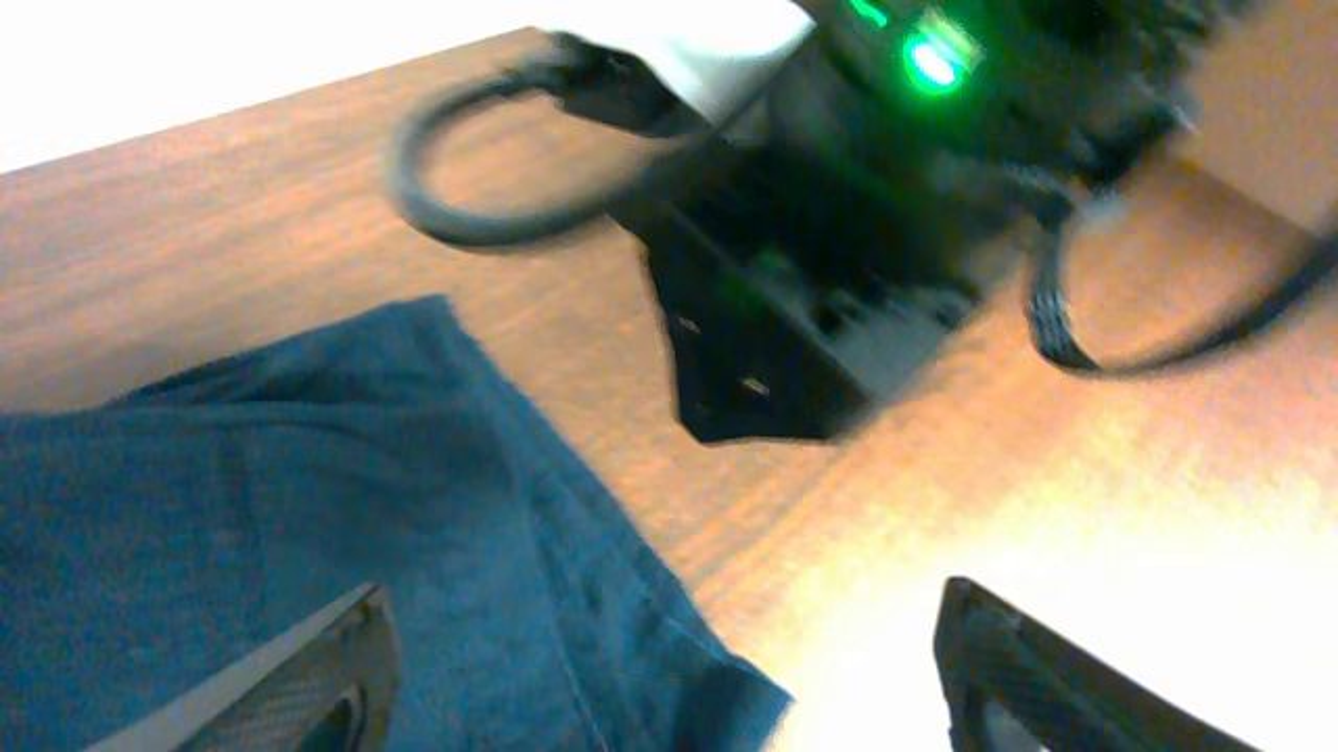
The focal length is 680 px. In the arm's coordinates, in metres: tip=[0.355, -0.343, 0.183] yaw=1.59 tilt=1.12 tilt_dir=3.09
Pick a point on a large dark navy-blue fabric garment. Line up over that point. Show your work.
Large dark navy-blue fabric garment: at (341, 460)
Where the gripper would land: below the picture
Offset right in the picture: about -0.111 m
Offset up in the picture: about 0.113 m
Picture right, in the arm's axes = (cos(yaw), sin(yaw)) = (cos(1.59), sin(1.59)) = (-0.019, 1.000)
Picture up, in the arm's axes = (-sin(yaw), cos(yaw)) = (-1.000, -0.019)
Move = offset right * picture right + offset up * picture up = -0.111 * (-0.019, 1.000) + 0.113 * (-1.000, -0.019) = (-0.111, -0.113) m
Goal = tip + move = (0.355, -0.343) + (-0.111, -0.113) = (0.244, -0.456) m
Length of the move = sqrt((-0.111)^2 + (-0.113)^2) = 0.158 m
Lined up to begin with (within 0.02 m)? 0.158 >= 0.02, so no
